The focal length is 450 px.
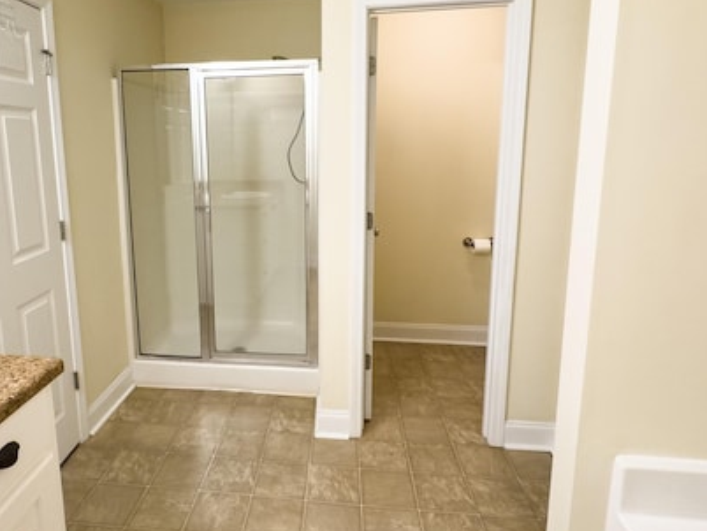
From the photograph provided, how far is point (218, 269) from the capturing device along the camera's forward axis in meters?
2.84

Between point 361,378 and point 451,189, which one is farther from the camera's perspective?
point 451,189

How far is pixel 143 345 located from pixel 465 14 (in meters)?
2.92

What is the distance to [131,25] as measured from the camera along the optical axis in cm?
234

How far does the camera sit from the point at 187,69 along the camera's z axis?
2378mm

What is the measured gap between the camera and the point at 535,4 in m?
1.90

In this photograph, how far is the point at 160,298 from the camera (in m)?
2.80

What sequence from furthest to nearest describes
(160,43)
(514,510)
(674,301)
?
(160,43), (514,510), (674,301)

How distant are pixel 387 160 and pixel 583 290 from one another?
216 cm

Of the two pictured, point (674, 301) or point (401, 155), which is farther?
point (401, 155)

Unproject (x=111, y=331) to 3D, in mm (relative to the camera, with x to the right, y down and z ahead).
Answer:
(-1347, 362, 2374)

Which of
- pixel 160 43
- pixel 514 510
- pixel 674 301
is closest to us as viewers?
pixel 674 301

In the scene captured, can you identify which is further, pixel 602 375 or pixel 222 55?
pixel 222 55

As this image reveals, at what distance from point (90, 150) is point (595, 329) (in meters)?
2.19

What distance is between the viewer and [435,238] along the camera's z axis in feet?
10.9

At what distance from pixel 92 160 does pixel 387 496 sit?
2.05 meters

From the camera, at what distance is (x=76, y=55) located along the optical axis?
185 cm

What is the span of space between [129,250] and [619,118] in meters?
2.37

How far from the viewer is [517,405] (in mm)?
2375

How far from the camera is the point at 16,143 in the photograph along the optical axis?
4.96ft

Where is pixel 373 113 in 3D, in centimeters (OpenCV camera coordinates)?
(8, -70, 204)

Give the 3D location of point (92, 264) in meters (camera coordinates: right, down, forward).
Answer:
(-1.34, 0.00, 2.14)

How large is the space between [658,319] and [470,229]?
218 centimetres
